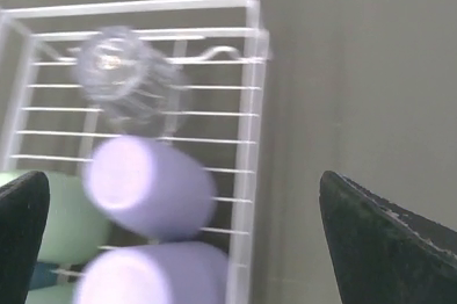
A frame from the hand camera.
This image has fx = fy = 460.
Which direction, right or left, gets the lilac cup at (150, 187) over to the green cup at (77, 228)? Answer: Left
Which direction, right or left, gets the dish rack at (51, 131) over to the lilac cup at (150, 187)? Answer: Right
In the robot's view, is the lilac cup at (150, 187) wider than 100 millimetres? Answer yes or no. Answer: No
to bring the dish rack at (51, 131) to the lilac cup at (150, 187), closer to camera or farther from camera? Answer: Closer
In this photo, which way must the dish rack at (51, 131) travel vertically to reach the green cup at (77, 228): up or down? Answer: Down
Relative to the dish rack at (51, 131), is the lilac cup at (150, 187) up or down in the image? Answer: Down
